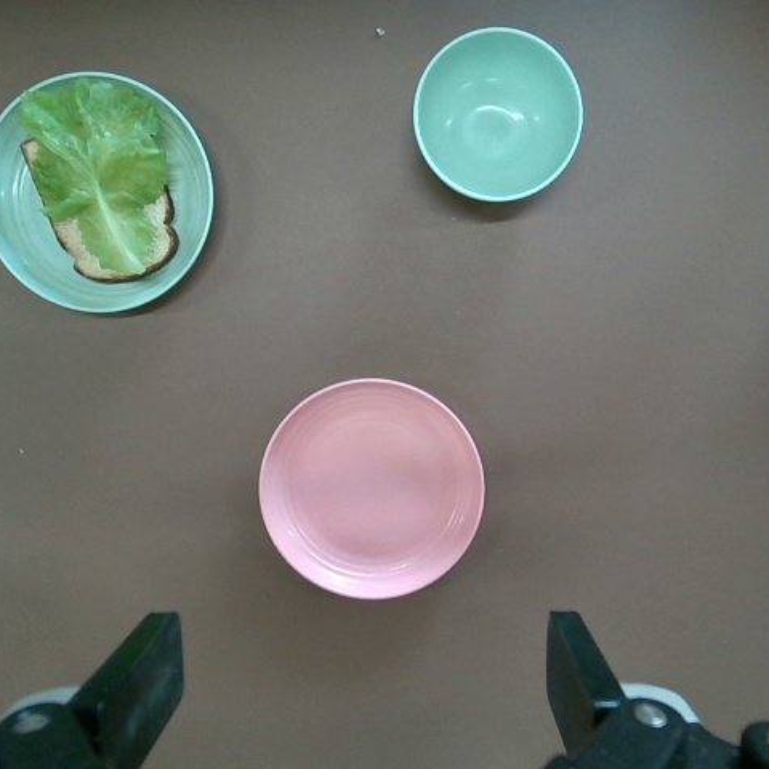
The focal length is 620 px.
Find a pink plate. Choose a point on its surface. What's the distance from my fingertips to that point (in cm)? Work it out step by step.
Where the fingertips would meet: pixel (366, 626), depth ≈ 16.4 cm
Pink plate: pixel (370, 487), depth ≈ 56.6 cm
Forward = object depth - fingertip depth = 56.6 - 16.4 = 40.2 cm
Right of the fingertips ≈ -2.1 cm
Down from the fingertips ≈ 2.6 cm
Total distance = sqrt(forward^2 + right^2 + down^2) = sqrt(40.2^2 + (-2.1)^2 + 2.6^2) = 40.3 cm
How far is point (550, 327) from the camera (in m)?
0.56
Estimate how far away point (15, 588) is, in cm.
57.5
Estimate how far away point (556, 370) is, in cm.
55.9
